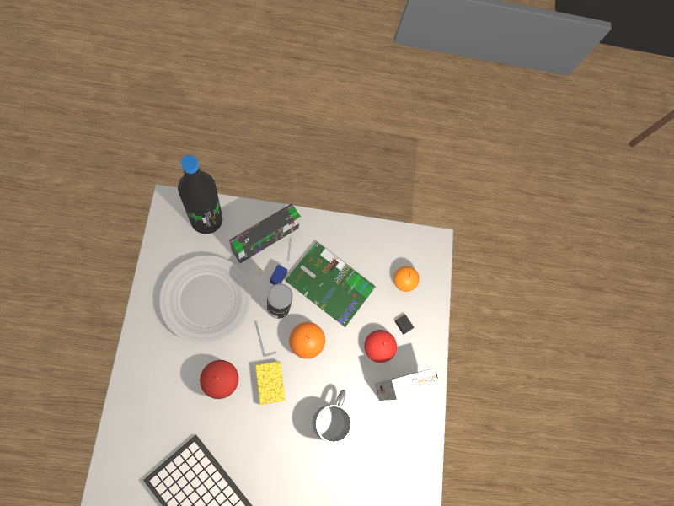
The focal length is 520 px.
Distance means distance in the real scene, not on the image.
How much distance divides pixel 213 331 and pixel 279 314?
15.3cm

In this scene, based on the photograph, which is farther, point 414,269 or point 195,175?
point 414,269

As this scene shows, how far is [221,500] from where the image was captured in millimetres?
1055

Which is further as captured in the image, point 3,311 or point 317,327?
point 3,311

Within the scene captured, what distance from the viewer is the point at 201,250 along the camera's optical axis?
1214 millimetres

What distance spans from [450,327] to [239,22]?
1590 millimetres

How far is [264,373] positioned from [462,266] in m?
1.187

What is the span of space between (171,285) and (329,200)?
103.0cm

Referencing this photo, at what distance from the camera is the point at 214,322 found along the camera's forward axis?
116.7cm

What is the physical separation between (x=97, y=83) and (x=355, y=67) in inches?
42.49

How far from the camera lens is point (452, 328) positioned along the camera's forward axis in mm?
2011

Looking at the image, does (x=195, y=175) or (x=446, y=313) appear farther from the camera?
(x=446, y=313)

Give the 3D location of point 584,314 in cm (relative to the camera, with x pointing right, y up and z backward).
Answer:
(100.4, -25.1, -210.2)

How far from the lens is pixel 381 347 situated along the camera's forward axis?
113.7cm

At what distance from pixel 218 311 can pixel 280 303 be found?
0.619 ft

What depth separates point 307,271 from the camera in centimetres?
122.3

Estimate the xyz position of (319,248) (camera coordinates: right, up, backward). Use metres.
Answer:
(-0.041, 0.011, -1.243)

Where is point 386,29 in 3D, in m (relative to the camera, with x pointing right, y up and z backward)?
(0.226, 1.026, -2.376)

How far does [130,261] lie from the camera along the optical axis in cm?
191.9

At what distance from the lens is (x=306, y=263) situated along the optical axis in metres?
1.228

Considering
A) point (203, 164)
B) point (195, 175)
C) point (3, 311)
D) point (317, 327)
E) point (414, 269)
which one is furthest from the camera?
point (203, 164)

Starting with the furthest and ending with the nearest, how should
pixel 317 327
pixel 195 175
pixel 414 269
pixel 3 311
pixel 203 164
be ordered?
pixel 203 164 > pixel 3 311 > pixel 414 269 > pixel 317 327 > pixel 195 175

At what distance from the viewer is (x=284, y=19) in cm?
231.6
